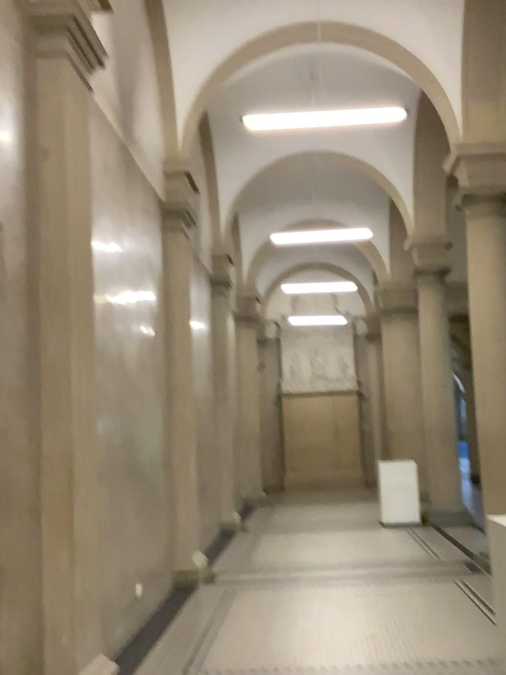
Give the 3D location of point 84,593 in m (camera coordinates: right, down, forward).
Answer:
(-1.00, 1.53, 4.78)

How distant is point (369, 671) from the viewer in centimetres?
475

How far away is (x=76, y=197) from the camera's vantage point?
5.01 m

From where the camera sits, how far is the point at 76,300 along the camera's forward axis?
16.0ft

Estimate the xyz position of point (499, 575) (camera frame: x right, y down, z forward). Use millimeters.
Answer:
(1398, 1349, 4434)

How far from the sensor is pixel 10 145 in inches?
173

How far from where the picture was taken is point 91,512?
4.92 metres

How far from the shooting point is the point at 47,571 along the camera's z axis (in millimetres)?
4525

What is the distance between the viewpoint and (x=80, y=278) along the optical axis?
194 inches

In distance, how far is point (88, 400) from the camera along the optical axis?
4930mm

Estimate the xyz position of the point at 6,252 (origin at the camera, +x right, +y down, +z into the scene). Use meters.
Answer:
(-1.30, -0.45, 4.25)

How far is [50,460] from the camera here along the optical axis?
15.1ft
